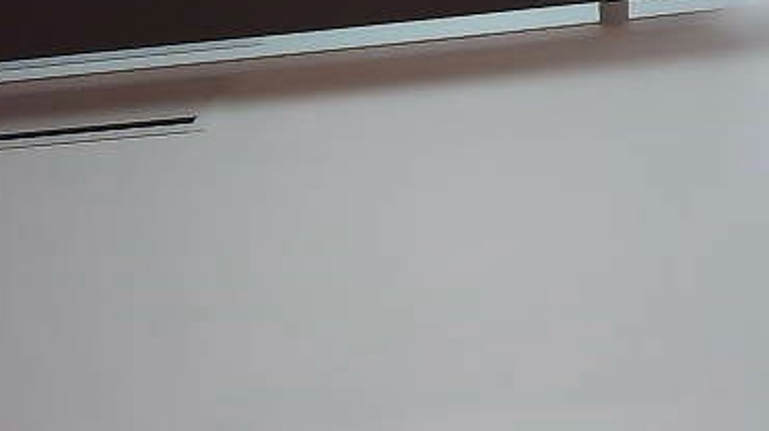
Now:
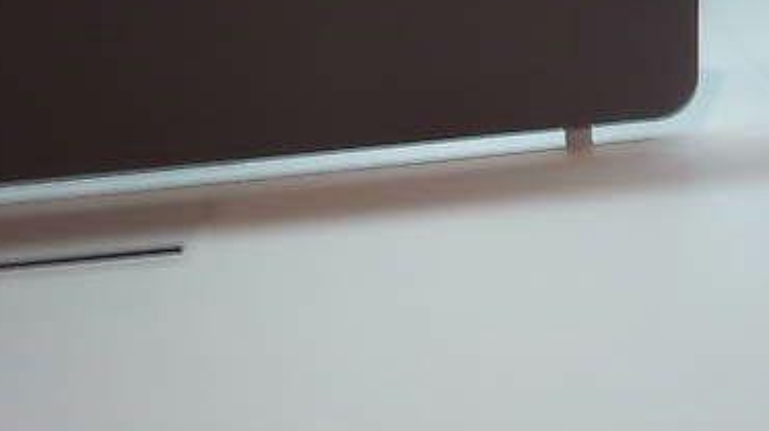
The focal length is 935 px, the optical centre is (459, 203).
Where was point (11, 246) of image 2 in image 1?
[16, 119]
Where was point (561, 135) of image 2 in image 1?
[595, 9]
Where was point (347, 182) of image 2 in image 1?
[367, 58]
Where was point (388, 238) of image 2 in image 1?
[410, 108]
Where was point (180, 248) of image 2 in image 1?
[191, 120]
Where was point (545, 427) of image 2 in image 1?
[579, 281]
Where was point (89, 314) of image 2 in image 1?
[95, 180]
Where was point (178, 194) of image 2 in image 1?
[190, 71]
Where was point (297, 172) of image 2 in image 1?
[315, 50]
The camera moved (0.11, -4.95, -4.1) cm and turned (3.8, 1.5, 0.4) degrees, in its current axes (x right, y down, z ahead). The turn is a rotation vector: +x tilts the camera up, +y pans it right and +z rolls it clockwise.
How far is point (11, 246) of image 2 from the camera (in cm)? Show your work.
Same point in image 1: (16, 119)
Lens distortion: small
Without the rotation = (16, 119) rotated by (-3.8, -1.5, -0.4) degrees = (-13, 184)
Disparity in y = 184 − 246 = -62 px
Pixels from centre = 184 − 203 = -19 px
Depth = (focal length × move down − pixels from centre × move ahead) / disparity = (935 × (-4.95) − (-19) × (-4.1)) / (-62) = (-4628.25 − 77.9) / (-62) = -4706.15 / (-62) = 75.9 cm
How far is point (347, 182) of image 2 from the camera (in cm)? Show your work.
Same point in image 1: (367, 58)
Lens distortion: small
Without the rotation = (367, 58) rotated by (-3.8, -1.5, -0.4) degrees = (342, 121)
Disparity in y = 121 − 182 = -61 px
Pixels from centre = 121 − 203 = -82 px
Depth = (focal length × move down − pixels from centre × move ahead) / disparity = (935 × (-4.95) − (-82) × (-4.1)) / (-61) = (-4628.25 − 336.2) / (-61) = -4964.45 / (-61) = 81.4 cm
